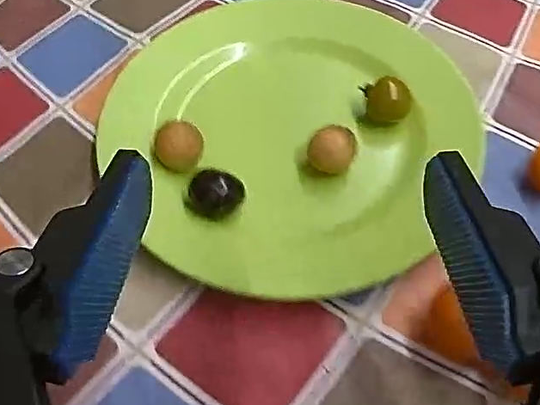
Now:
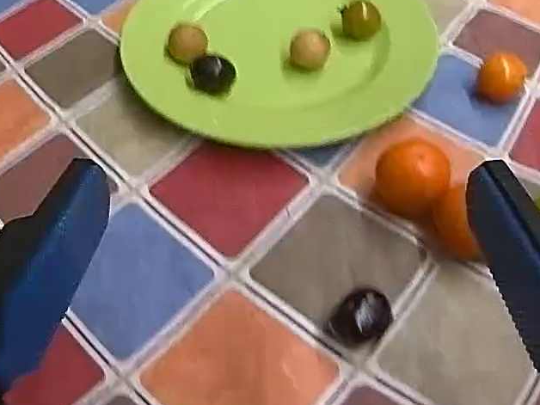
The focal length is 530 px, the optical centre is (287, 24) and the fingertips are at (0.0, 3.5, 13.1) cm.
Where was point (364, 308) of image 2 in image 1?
out of view
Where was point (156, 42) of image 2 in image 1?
[140, 146]
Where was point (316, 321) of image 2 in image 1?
out of view
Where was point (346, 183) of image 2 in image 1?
[390, 324]
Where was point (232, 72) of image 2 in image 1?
[240, 191]
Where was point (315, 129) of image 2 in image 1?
[348, 266]
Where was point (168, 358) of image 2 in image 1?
out of view
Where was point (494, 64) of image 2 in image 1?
out of view
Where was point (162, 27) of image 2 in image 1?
[146, 118]
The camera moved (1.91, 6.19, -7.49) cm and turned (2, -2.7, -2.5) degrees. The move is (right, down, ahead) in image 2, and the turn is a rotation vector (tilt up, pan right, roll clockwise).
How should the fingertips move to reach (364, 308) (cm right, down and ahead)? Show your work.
In image 1: out of view, so can't triangulate
Estimated depth: about 20.4 cm
Right of the camera: about 3.4 cm
Down from the camera: about 12.3 cm
Offset = (right, down, depth) - fingertips = (3.4, 12.3, 20.4) - (0.0, 3.5, 13.1) = (3.4, 8.8, 7.3) cm
Between the fingers? no
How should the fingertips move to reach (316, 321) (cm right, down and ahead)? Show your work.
In image 1: out of view, so can't triangulate
Estimated depth: about 21.8 cm
Right of the camera: about 1.4 cm
Down from the camera: about 13.8 cm
Offset = (right, down, depth) - fingertips = (1.4, 13.8, 21.8) - (0.0, 3.5, 13.1) = (1.4, 10.3, 8.7) cm
Between the fingers? no
